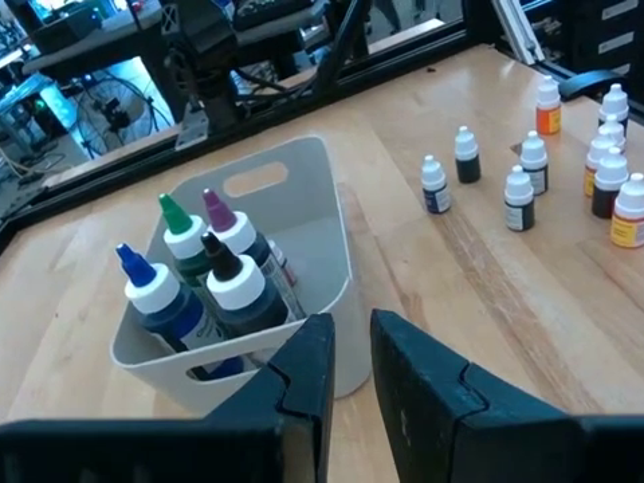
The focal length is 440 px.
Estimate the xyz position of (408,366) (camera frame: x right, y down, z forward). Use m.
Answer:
(0.015, 0.022, 0.077)

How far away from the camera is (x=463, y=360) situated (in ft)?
0.254

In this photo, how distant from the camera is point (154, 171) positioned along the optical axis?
612 millimetres

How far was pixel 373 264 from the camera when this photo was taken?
33.6 cm

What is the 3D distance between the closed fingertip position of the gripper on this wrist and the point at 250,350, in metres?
0.114

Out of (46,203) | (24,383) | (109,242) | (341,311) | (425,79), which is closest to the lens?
(341,311)

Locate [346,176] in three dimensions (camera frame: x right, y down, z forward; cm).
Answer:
(2.5, -6.6, 44.6)

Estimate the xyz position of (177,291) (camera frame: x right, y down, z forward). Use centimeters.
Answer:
(-8.1, 2.8, 24.1)

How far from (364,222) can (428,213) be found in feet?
0.181

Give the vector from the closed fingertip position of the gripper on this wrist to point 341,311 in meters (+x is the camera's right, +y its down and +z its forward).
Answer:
(0.003, 0.015, 0.109)

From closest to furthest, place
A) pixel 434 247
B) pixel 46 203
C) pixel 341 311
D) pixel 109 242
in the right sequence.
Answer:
pixel 341 311
pixel 434 247
pixel 109 242
pixel 46 203

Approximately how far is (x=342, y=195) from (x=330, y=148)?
0.337ft

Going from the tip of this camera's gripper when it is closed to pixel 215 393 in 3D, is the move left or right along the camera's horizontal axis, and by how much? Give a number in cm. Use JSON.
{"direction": "left", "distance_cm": 6.4}

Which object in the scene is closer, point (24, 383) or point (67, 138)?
point (24, 383)

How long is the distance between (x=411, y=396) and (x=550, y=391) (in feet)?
0.615

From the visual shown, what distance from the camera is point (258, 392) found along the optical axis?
2.55 inches

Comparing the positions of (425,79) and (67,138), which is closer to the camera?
(425,79)

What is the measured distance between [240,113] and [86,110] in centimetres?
318.7

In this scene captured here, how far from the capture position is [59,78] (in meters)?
1.019

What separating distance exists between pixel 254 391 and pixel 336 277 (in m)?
0.272

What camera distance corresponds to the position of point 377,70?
22.99 inches

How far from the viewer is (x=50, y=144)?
3775mm

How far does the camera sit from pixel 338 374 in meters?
0.243

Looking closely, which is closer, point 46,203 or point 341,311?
point 341,311

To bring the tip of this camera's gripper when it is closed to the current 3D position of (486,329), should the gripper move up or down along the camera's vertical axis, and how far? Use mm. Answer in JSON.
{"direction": "down", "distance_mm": 33}

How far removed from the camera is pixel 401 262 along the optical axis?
0.329 meters

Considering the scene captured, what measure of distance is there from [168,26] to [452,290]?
1.526ft
